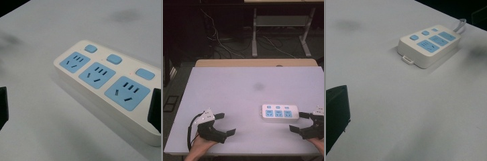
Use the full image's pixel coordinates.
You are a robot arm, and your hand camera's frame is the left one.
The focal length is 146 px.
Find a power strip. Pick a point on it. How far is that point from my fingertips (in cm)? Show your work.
Where the fingertips would meet: at (74, 89), depth ~ 11.2 cm
Power strip: at (122, 83), depth ~ 16.1 cm
Forward = object depth - fingertip depth = 16.1 - 11.2 = 4.9 cm
Right of the fingertips ~ 5.7 cm
Down from the fingertips ~ -0.3 cm
Distance = sqrt(forward**2 + right**2 + down**2) = sqrt(4.9**2 + 5.7**2 + (-0.3)**2) = 7.5 cm
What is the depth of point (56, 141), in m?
0.170
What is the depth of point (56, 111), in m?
0.197
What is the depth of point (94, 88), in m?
0.168
